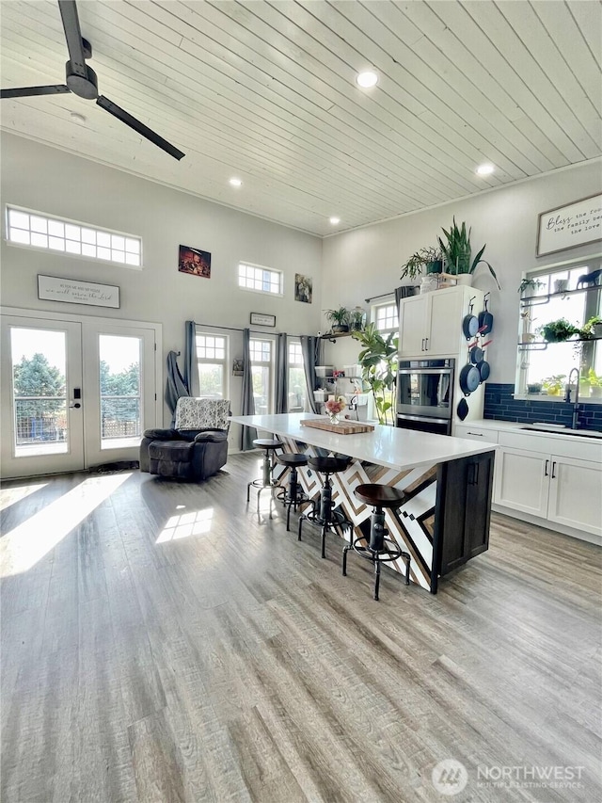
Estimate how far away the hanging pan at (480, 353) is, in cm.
428.5
